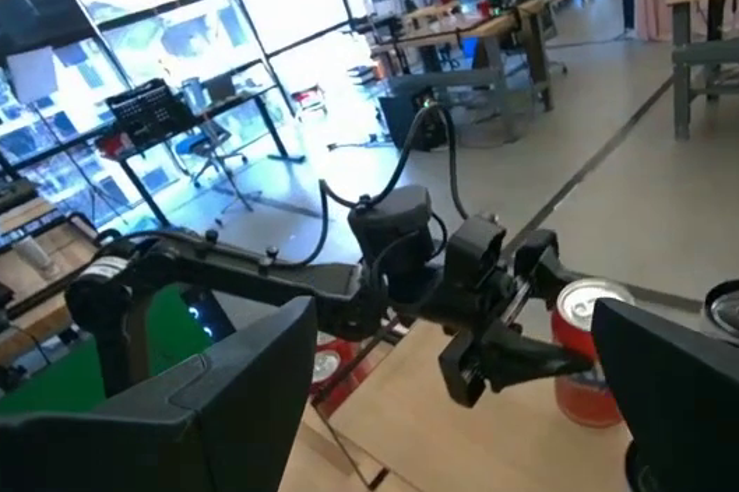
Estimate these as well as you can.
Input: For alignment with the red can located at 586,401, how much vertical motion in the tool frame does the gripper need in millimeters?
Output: Roughly 199 millimetres down.
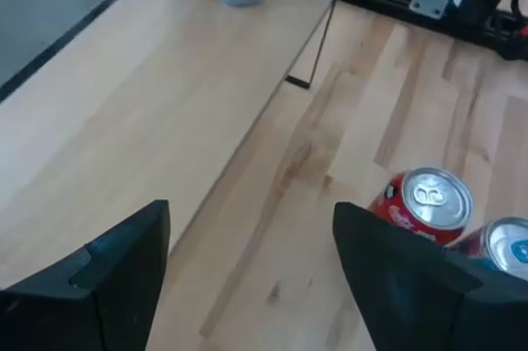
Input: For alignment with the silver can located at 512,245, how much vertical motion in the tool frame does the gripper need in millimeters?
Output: Roughly 91 millimetres down.
